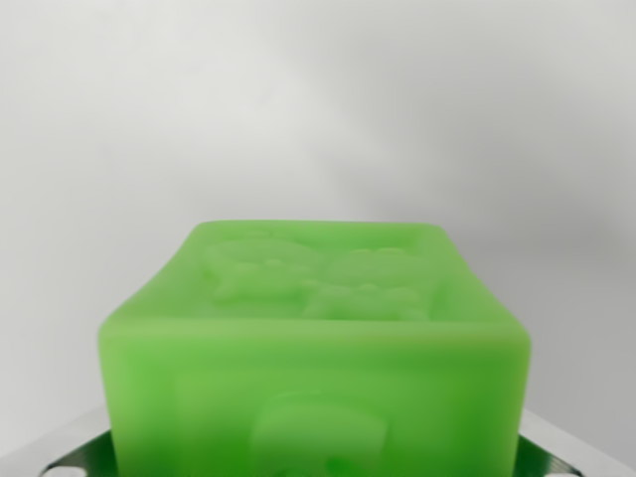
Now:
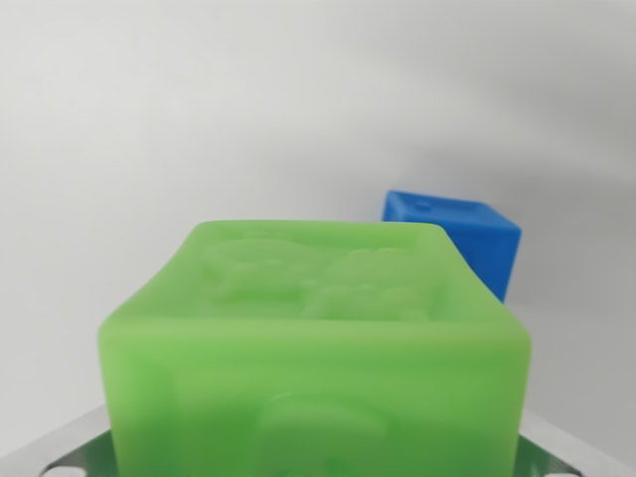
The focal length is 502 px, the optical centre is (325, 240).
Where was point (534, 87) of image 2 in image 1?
out of view
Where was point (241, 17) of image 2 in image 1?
out of view
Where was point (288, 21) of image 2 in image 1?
out of view
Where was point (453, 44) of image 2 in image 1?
out of view
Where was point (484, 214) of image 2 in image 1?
out of view
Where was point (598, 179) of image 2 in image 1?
out of view
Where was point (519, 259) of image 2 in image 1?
out of view
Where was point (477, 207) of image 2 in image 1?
out of view
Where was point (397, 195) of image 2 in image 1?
out of view
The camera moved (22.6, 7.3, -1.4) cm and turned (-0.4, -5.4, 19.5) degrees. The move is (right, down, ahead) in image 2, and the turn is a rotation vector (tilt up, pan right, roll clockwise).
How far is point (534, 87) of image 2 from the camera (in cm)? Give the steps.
In image 1: out of view, so can't triangulate
Depth ≈ 25.7 cm
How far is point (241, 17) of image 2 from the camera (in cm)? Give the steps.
In image 1: out of view, so can't triangulate
Depth ≈ 24.7 cm
